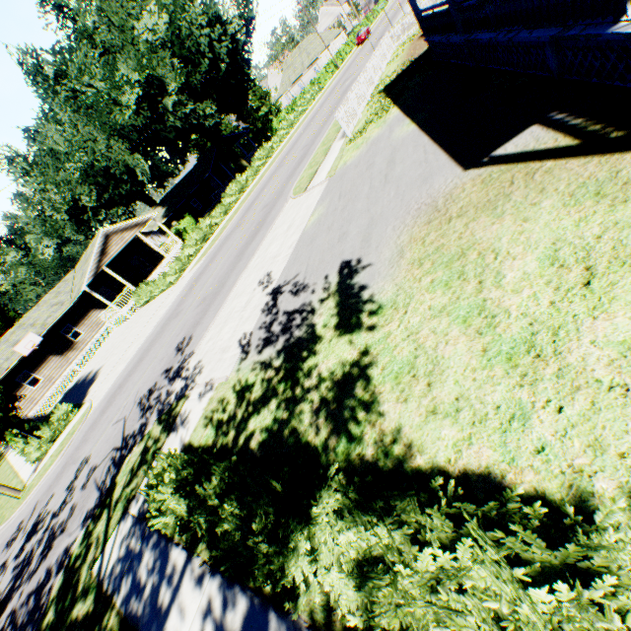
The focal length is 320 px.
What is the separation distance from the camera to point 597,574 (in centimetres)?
208

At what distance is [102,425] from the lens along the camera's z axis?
13617mm

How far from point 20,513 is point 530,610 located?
19464 millimetres

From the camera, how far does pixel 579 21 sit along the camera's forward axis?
542cm

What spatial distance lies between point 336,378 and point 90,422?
15.5 metres

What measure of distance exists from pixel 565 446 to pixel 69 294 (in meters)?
38.6

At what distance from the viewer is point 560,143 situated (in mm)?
5445

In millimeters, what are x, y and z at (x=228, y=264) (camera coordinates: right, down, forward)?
(-4611, -2683, 16672)

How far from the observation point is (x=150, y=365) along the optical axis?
47.6 ft

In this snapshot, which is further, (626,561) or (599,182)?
(599,182)

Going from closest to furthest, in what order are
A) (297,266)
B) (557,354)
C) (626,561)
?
(626,561)
(557,354)
(297,266)

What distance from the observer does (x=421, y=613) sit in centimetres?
231

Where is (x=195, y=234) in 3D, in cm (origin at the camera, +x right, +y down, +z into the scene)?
(-1011, -686, 2662)

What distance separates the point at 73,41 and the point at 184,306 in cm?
2988

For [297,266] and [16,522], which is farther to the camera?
[16,522]

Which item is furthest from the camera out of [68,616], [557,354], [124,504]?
[124,504]

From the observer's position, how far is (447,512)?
2.80 m

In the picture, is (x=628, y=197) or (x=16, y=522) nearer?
(x=628, y=197)

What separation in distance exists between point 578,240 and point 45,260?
82.3 meters

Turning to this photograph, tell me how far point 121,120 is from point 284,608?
122 feet

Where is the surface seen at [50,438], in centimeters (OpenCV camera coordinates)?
(-1455, 675, 1734)

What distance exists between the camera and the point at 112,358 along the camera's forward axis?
22.8 m

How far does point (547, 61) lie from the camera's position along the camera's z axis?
6.83 metres
